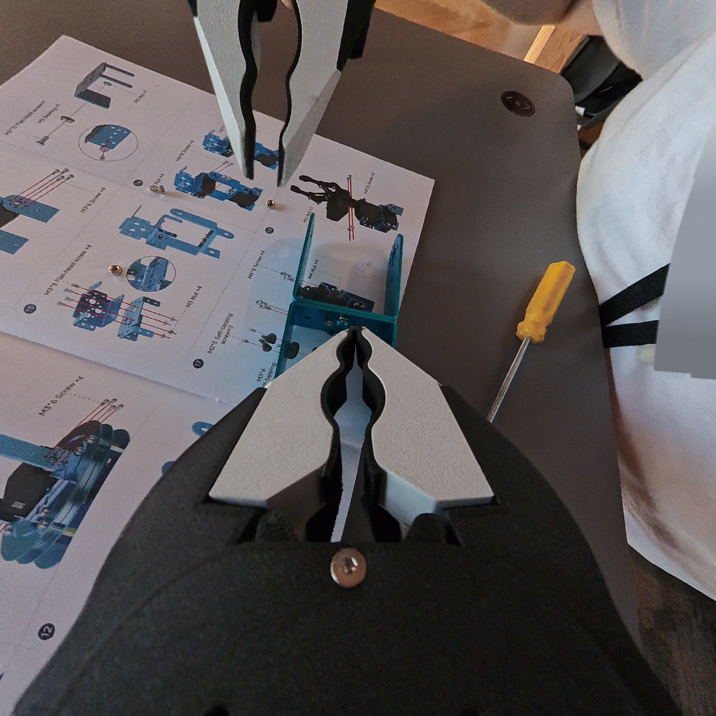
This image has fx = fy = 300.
Prompt: nearer the camera? the surface at (x=266, y=193) or the surface at (x=235, y=388)
Response: the surface at (x=235, y=388)

Prompt: Which one is closer to the lens, the surface at (x=259, y=288) or the surface at (x=387, y=36), in this image?
Response: the surface at (x=259, y=288)

Prompt: Between the surface at (x=235, y=388) and the surface at (x=266, y=193), how far is it?
Response: 13.5 cm

